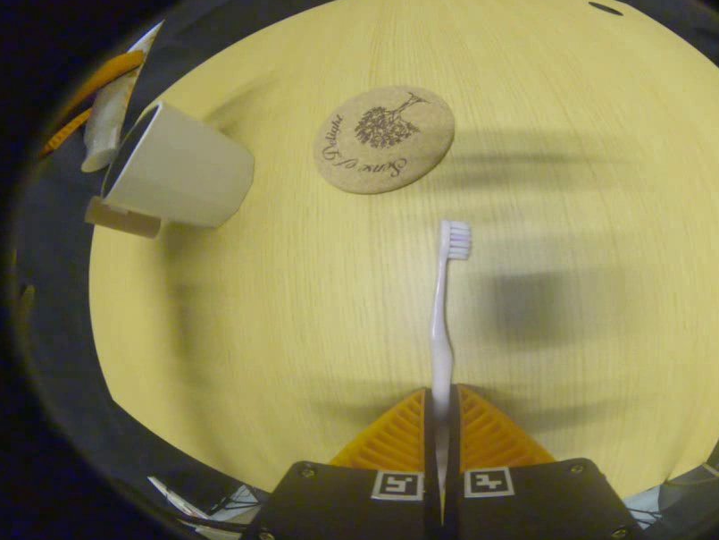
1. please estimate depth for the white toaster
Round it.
I can't spot any white toaster.
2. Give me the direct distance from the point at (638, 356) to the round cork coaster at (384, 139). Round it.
It comes to 0.21m.
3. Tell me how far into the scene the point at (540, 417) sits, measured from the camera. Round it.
Maybe 0.12m.
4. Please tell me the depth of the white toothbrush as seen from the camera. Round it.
The depth is 0.14m.
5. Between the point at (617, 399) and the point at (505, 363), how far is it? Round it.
About 0.07m, straight-line.
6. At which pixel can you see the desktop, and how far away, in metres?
(627, 217), 0.11m
